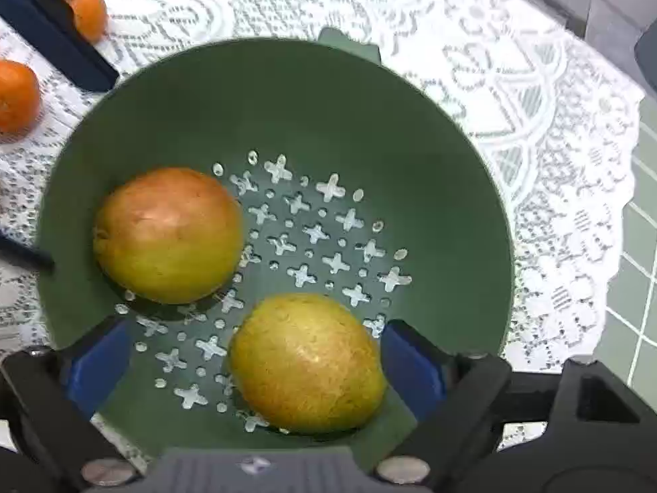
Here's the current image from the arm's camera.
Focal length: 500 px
An arrow in the image starts at the large yellow-orange fruit near [169, 230] and ends at the yellow fruit near [303, 360]. Ignoring vertical movement, which way does it point, right or left? Answer: Right.
To crop the large yellow-orange fruit near [169, 230] out of this picture while leaving the yellow fruit near [303, 360] in, which edge, left or right, should the crop come from? Answer: Left.
